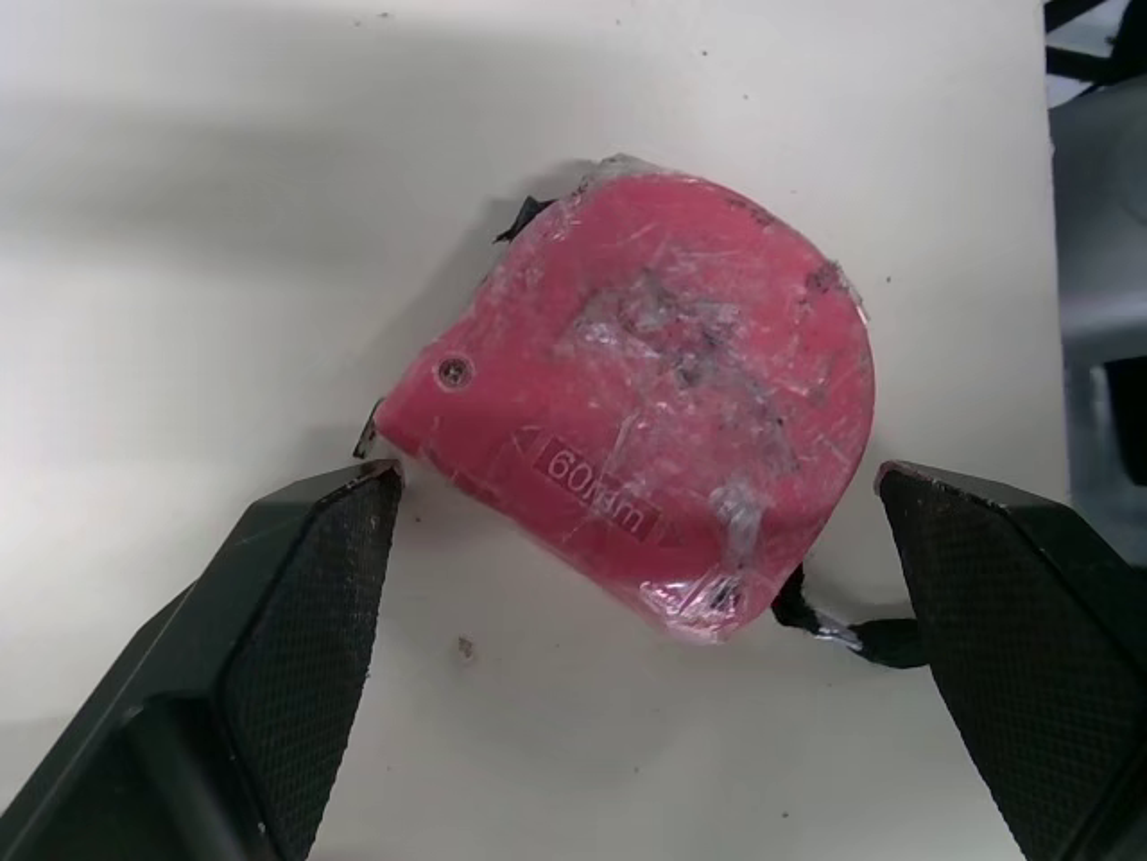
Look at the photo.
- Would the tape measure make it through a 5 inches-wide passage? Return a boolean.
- True
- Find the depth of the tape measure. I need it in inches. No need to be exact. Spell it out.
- Three inches.
